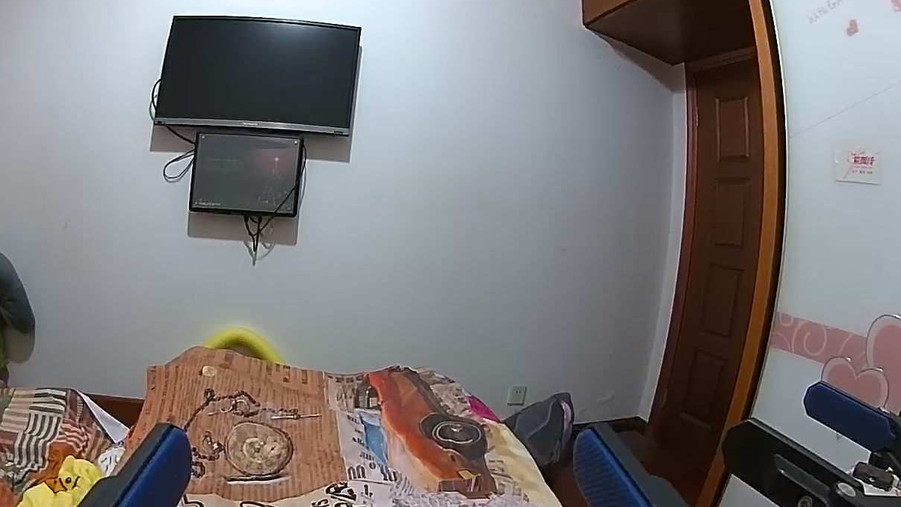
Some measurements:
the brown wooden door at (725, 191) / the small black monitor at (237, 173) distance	213.8 cm
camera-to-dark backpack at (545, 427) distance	172.0 cm
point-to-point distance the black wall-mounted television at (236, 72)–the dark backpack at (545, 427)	180.3 cm
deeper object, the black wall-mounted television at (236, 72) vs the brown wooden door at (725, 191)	the brown wooden door
